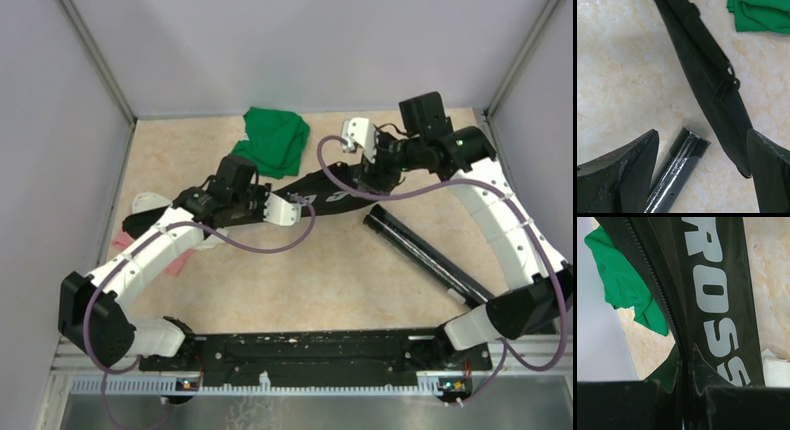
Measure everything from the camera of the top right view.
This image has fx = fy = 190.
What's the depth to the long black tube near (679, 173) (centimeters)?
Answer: About 36.5 cm.
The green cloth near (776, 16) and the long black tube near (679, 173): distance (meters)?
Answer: They're about 0.398 m apart.
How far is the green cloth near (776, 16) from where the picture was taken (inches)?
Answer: The depth is 16.1 in.
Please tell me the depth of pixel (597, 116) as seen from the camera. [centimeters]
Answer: Around 39.5 cm.
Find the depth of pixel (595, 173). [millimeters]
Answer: Roughly 73 mm from the viewpoint.
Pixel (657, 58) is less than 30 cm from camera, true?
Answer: no
